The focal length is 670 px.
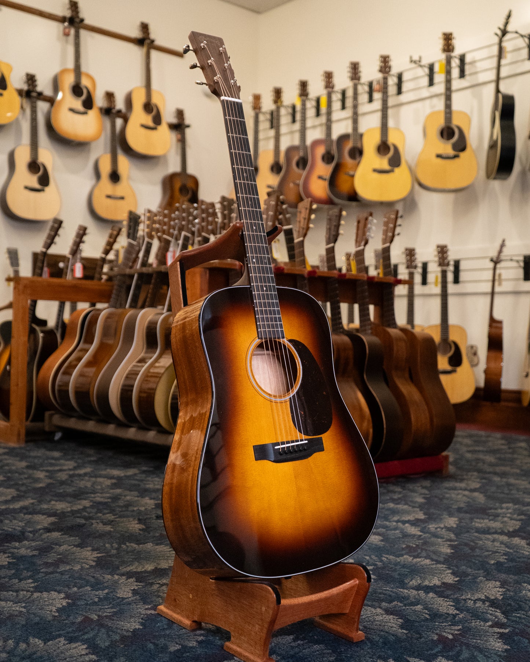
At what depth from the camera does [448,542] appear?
194 cm

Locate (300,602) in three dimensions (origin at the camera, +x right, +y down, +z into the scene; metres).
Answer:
(0.07, 0.51, 1.27)

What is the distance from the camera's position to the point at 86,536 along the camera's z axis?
1.94 meters

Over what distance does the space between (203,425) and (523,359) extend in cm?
366

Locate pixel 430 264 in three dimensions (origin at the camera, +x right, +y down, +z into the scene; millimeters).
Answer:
(1228, -497, 4988)

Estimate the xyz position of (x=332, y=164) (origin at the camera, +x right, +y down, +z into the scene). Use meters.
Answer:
(0.53, -1.30, 5.24)

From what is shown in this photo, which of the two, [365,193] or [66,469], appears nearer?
[66,469]

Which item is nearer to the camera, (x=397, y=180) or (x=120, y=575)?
(x=120, y=575)

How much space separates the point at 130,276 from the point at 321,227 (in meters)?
2.57

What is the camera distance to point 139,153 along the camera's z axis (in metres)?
5.62

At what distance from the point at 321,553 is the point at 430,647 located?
278mm

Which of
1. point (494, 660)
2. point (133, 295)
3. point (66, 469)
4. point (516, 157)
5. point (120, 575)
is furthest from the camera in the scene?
point (516, 157)

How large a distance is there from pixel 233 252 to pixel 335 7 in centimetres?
517

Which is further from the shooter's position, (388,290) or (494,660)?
(388,290)

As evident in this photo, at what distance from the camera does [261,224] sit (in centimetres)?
148

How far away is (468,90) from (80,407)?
11.6ft

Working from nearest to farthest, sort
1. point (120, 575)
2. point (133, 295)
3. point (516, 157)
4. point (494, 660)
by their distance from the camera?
point (494, 660) → point (120, 575) → point (133, 295) → point (516, 157)

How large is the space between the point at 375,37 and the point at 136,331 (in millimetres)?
3720

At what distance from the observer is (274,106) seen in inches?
252

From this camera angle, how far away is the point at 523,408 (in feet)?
14.1

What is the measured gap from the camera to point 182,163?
5.91 metres

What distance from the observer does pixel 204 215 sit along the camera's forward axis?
326cm

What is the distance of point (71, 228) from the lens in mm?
5414
